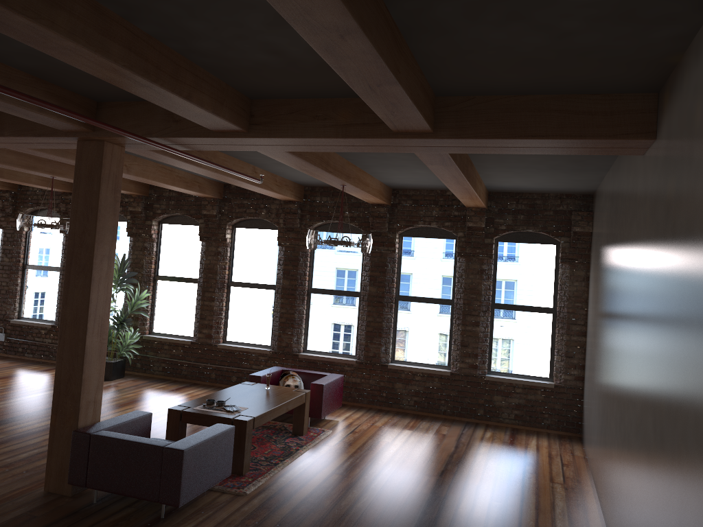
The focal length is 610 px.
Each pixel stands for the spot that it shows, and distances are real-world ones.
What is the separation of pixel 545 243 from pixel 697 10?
21.1 ft

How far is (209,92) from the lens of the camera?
421 cm

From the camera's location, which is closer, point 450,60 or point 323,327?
point 450,60

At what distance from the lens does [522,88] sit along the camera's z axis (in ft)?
13.3

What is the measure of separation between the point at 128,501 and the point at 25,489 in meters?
0.94

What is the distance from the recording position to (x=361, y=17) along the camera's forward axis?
256 cm

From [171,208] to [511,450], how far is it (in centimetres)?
673

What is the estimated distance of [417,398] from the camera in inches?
360

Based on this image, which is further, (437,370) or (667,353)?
(437,370)

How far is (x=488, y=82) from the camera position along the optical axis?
156 inches

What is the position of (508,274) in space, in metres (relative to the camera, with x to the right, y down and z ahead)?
(2.34, 0.58, 9.08)

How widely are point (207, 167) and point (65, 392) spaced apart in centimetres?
288

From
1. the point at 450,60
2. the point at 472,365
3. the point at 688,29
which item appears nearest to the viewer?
the point at 688,29

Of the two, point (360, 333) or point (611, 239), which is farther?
point (360, 333)

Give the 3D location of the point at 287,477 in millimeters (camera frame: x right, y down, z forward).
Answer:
(-638, 2404, 6043)

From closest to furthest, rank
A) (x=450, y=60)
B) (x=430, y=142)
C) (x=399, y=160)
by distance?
(x=450, y=60), (x=430, y=142), (x=399, y=160)

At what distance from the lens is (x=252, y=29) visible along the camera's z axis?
335cm

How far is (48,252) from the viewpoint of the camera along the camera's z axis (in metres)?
11.6

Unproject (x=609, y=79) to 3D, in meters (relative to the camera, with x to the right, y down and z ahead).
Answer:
(1.59, -0.96, 3.75)

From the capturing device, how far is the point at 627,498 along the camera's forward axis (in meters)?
4.33

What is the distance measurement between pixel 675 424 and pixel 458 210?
6262mm

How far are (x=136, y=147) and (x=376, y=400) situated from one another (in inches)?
218

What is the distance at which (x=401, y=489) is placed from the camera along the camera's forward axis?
593cm
